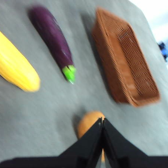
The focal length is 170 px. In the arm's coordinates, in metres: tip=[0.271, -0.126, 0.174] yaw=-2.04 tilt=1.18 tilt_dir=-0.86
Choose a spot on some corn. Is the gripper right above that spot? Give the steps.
Corn: pixel (6, 60)
Where the gripper would land: (18, 165)
Gap right in the image ≈ -0.071 m
Gap up in the image ≈ 0.118 m
Image right, in the arm's axes = (cos(yaw), sin(yaw)) = (cos(-2.04), sin(-2.04)) = (-0.452, -0.892)
Image up, in the arm's axes = (-sin(yaw), cos(yaw)) = (0.892, -0.452)
Move = gap right · image right + gap up · image up = -0.071 · (-0.452, -0.892) + 0.118 · (0.892, -0.452) = (0.137, 0.010) m
Goal = tip + move = (0.271, -0.126) + (0.137, 0.010) = (0.408, -0.116) m
Distance to move = √(0.137² + 0.010²) = 0.137 m
Lined up (within 0.02 m)? 0.137 ≥ 0.02, so no
